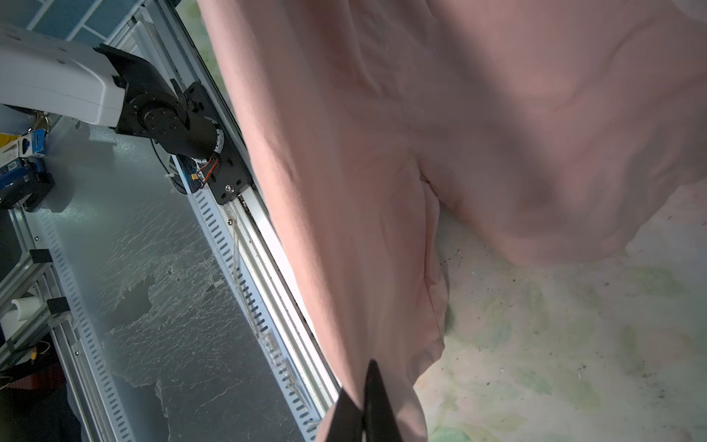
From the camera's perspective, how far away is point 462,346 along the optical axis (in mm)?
313

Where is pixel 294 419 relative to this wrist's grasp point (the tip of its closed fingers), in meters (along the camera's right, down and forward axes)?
(-0.096, 0.217, 0.278)

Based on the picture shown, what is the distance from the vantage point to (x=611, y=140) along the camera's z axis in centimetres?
25.8

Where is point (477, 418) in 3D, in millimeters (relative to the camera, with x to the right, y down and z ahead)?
(146, 219, 308)

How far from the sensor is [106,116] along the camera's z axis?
0.856 ft

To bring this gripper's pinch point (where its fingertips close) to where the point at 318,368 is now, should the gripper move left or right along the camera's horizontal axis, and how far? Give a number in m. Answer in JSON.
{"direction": "left", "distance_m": 0.058}

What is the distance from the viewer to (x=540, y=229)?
281 mm

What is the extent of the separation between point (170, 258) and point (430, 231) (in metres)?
0.45

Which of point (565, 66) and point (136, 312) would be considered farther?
point (136, 312)

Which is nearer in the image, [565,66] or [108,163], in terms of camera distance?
[565,66]

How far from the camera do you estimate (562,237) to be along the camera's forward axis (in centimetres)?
27.8

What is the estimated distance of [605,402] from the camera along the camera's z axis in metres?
0.28

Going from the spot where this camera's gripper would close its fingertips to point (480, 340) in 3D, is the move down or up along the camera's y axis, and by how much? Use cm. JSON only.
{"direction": "down", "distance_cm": 7.9}

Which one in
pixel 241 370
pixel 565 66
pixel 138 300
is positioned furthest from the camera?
pixel 138 300

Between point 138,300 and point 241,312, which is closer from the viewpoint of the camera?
point 241,312

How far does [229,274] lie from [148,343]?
8.54 inches

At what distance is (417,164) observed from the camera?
0.31 m

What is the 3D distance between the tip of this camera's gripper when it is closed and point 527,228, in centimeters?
27.5

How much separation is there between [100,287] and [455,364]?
654mm

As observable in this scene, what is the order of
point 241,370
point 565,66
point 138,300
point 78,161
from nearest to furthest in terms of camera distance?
point 565,66
point 241,370
point 138,300
point 78,161

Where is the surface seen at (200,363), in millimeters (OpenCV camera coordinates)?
(-269, 213, 421)

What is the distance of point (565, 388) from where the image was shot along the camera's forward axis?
0.934ft

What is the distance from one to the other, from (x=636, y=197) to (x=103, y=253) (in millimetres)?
824

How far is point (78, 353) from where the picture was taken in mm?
502

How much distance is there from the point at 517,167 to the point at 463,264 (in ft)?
0.40

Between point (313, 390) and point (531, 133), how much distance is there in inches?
16.62

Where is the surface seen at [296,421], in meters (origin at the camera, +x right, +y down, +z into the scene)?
(-0.093, 0.269, 0.371)
